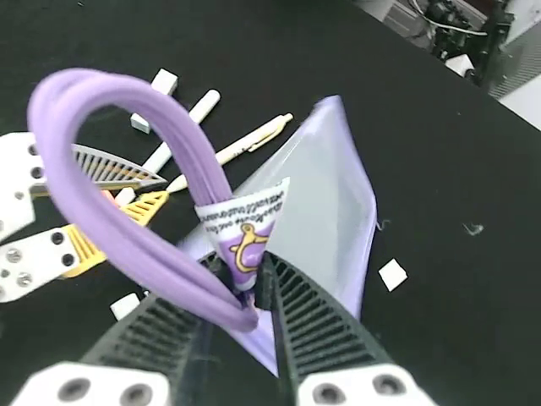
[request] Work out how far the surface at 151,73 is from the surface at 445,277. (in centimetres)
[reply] 34.9
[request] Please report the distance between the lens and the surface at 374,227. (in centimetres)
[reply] 37.6
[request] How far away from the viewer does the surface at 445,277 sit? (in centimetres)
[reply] 37.8
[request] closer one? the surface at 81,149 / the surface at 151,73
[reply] surface at 81,149
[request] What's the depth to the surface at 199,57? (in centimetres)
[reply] 38.4
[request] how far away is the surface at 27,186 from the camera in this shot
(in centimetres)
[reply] 16.4
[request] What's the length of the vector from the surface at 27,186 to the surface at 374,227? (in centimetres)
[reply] 29.9
